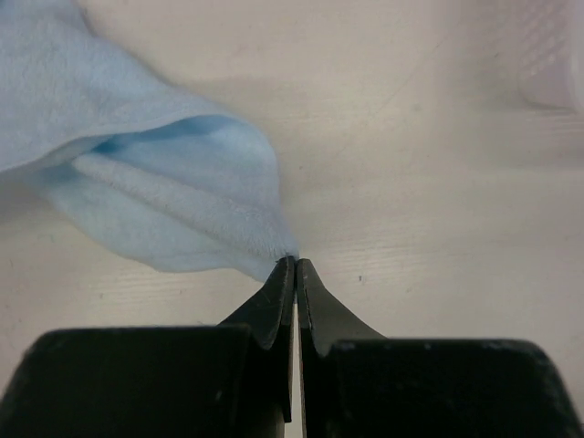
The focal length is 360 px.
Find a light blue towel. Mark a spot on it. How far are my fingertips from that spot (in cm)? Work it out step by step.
Where the fingertips would meet: at (295, 268), depth: about 14.9 cm
Light blue towel: at (165, 177), depth: about 24.8 cm
Forward = object depth - fingertip depth = 24.8 - 14.9 = 9.9 cm
Right of the fingertips: about -9.1 cm
Down from the fingertips: about -5.1 cm
Total distance = sqrt(forward^2 + right^2 + down^2) = sqrt(9.9^2 + (-9.1)^2 + (-5.1)^2) = 14.4 cm
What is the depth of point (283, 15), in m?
0.267
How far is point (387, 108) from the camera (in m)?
0.279
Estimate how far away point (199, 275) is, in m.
0.293
